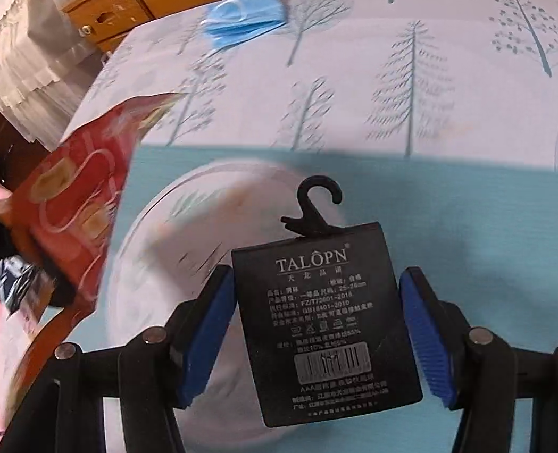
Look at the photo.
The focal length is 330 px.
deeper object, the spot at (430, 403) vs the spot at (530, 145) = The spot at (530, 145)
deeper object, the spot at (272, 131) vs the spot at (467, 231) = The spot at (272, 131)
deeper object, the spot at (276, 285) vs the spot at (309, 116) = The spot at (309, 116)
